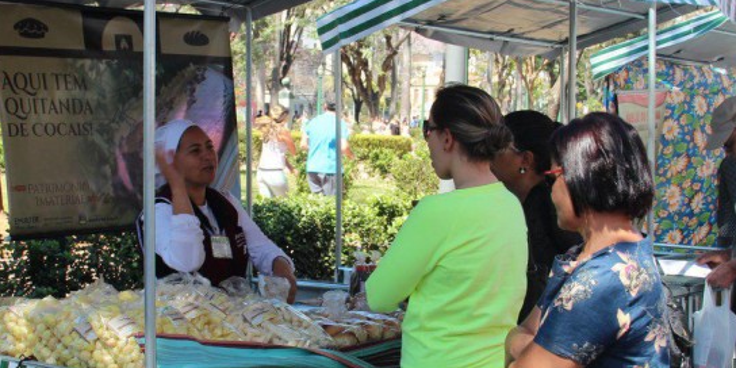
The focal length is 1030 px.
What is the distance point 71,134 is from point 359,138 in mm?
26710

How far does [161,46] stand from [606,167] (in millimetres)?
3722

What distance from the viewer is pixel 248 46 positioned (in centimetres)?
617

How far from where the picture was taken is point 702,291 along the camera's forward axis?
592 centimetres

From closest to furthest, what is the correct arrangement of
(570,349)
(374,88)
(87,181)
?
(570,349), (87,181), (374,88)

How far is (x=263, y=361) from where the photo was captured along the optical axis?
347 centimetres

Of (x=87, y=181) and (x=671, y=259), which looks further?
(x=671, y=259)

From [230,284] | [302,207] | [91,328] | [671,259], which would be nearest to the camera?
[91,328]

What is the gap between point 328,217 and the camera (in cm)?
953

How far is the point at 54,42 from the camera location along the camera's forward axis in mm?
5371

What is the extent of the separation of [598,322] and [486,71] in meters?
42.5

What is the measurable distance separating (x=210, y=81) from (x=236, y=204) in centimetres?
91

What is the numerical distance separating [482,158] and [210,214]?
2089mm

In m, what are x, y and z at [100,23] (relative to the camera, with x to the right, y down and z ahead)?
(-1.45, -0.87, 5.56)

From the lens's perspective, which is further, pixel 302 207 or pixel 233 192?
pixel 302 207

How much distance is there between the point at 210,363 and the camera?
3.39m

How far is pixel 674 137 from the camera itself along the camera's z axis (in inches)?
372

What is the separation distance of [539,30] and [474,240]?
16.0 feet

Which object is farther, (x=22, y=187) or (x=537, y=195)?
(x=22, y=187)

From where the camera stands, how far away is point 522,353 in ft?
8.66

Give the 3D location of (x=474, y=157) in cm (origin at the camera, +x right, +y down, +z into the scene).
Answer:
(34, -8, 328)

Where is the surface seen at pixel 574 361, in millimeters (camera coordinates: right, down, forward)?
(504, 435, 2511)

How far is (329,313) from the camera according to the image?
4.34m
